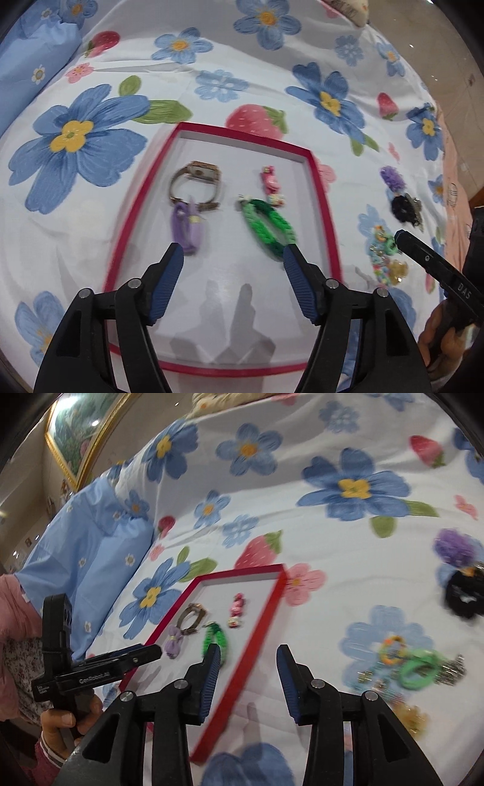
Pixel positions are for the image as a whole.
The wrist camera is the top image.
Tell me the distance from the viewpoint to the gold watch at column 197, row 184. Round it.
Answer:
22 cm.
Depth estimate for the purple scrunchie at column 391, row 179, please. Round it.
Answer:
34 cm.
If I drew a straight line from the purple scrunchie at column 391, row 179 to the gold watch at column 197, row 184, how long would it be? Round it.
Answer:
46 cm.
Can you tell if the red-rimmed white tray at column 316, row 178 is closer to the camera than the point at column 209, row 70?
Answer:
Yes.
